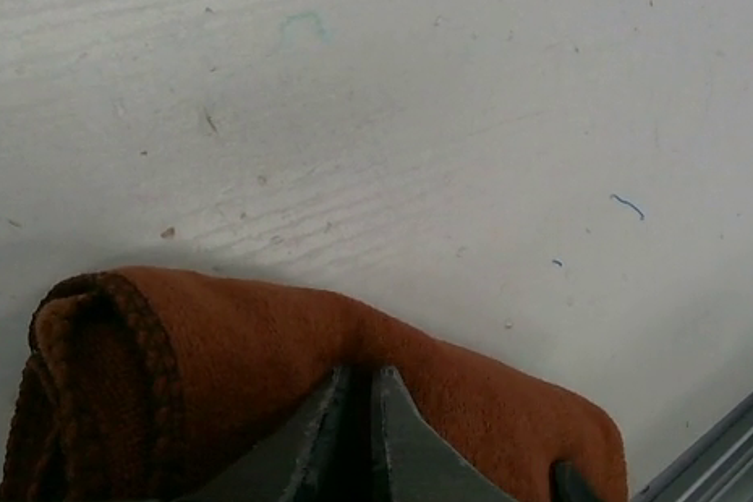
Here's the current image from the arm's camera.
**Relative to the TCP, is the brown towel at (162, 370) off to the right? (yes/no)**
no

